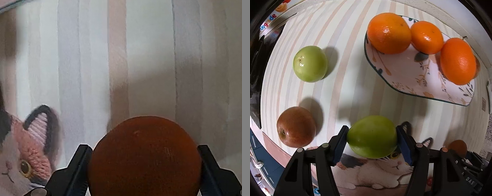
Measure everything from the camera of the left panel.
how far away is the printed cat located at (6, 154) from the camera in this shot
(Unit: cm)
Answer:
roughly 18.3 centimeters
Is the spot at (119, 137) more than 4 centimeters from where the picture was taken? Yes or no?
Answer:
yes
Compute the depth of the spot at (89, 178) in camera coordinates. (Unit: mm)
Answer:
roughly 96 millimeters
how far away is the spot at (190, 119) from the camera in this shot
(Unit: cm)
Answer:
roughly 12.6 centimeters
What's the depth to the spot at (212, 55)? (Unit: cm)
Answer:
roughly 11.8 centimeters
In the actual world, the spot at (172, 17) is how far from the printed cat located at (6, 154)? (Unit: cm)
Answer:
roughly 17.8 centimeters
